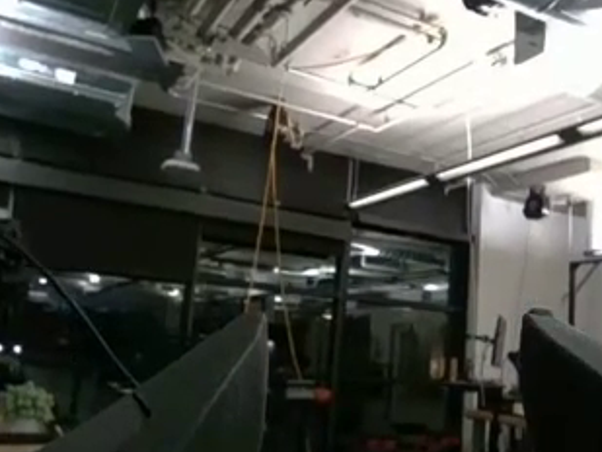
How far away from the viewer does the surface at 41,221 sit in m? Leave out the unit. 4.2
Estimate the distance between the camera and the surface at 106,59. In m, please. Leave out the unit. 3.6
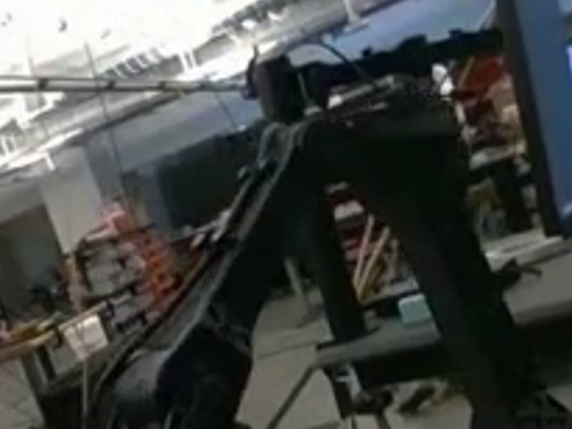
How far away from the viewer does the surface at 29,371 sit in m? Leave out the unit. 4.6
Estimate the distance between the camera and the surface at 163,1. In m, please. Leave out the unit. 5.4
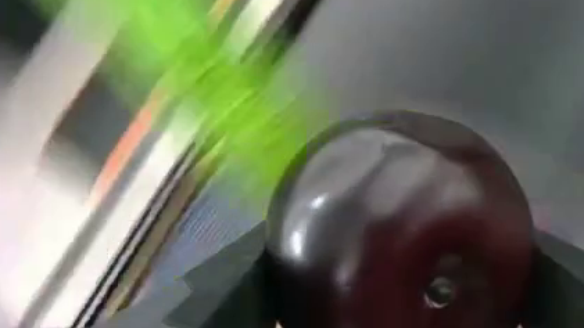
How far away from the viewer does the surface at 126,277 sit in m? Leave out the unit. 0.4
